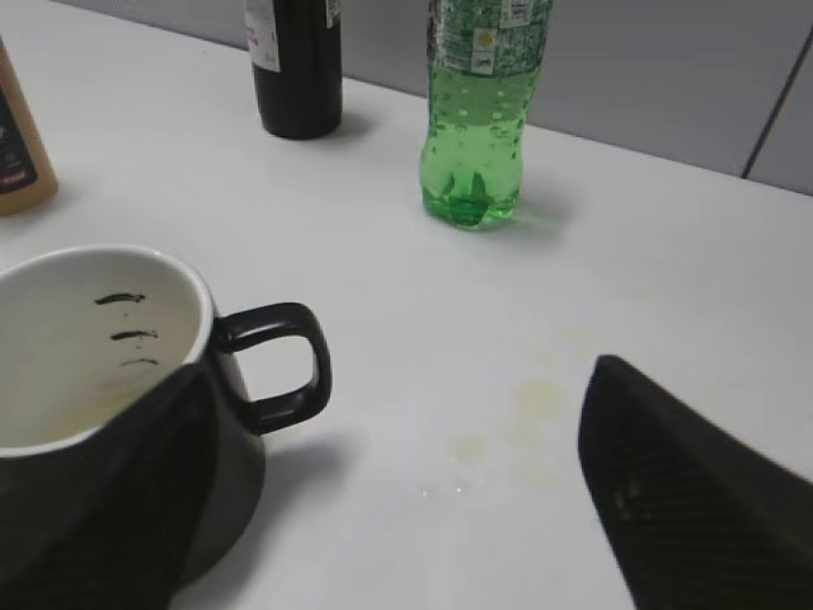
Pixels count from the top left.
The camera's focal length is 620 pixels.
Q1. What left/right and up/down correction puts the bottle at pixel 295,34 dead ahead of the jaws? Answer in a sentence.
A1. 58 millimeters to the left and 53 millimeters up should do it.

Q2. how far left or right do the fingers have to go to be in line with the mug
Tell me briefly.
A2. Just about 101 millimeters to the left.

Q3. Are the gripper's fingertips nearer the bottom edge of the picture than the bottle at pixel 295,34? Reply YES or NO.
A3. YES.

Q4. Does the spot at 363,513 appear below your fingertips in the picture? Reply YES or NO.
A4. YES.

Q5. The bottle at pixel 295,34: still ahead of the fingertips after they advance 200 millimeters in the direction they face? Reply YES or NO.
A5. YES

